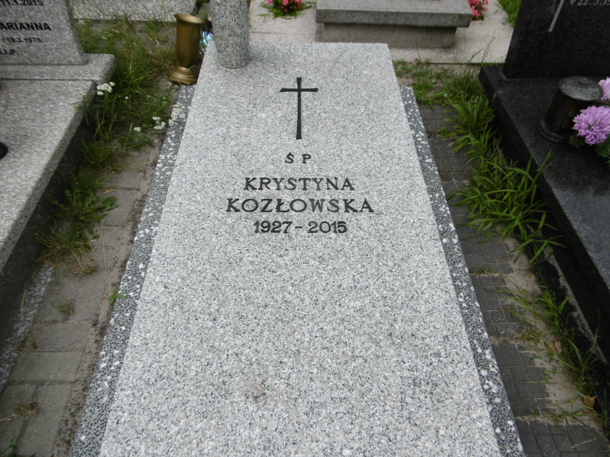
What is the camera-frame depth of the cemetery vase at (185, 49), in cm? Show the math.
Opposite edges: (189, 15), (182, 83)
Real span parallel to the image plane ≈ 32.0 cm
Span in the image = √((189 - 182)² + (83 - 15)²) = 68 px
Focal length ≈ 420 px
Distance from the camera = focal length · real span / span in the image = 420 · 32.0 / 68 = 197.6 cm
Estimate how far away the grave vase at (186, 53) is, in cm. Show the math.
Opposite edges: (189, 15), (182, 83)
Real span parallel to the image plane ≈ 32.1 cm
Span in the image = √((189 - 182)² + (83 - 15)²) = 68 px
Distance from the camera = focal length · real span / span in the image = 420 · 32.1 / 68 = 198.3 cm
